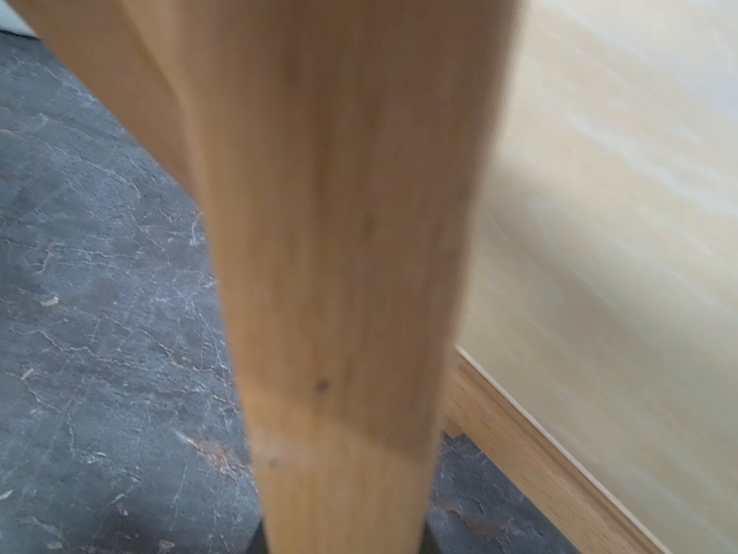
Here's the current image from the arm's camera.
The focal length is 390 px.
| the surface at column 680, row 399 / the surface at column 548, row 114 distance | 11 centimeters |
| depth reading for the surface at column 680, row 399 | 15 centimeters |
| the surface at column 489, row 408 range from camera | 19 centimeters |
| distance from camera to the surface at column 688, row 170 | 14 centimeters |
